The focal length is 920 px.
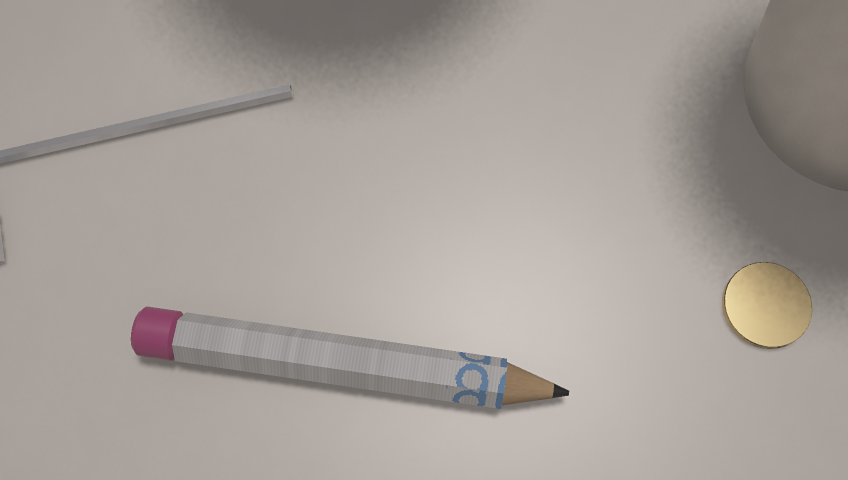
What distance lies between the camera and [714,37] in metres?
0.219

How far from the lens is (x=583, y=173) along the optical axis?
0.688ft

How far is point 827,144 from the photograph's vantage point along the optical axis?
0.620 ft

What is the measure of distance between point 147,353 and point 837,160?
14.9cm

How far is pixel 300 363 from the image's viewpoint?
0.188 m

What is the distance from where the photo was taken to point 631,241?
20.5 centimetres

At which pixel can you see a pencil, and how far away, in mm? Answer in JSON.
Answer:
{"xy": [336, 359], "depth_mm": 188}

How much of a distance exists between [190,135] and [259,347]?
0.056 meters

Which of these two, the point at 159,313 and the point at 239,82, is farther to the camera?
the point at 239,82

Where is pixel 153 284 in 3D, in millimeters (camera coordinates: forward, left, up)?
(203, 60, -10)

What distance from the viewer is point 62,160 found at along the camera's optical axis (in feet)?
0.696

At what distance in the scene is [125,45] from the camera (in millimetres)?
220

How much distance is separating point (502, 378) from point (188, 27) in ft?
0.370

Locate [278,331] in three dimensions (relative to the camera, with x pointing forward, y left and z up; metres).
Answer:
(0.192, 0.030, -0.019)

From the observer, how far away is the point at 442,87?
8.51 inches

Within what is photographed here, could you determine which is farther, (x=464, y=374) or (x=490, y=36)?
(x=490, y=36)

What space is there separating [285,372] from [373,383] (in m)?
0.018

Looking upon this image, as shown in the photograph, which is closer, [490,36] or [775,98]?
[775,98]
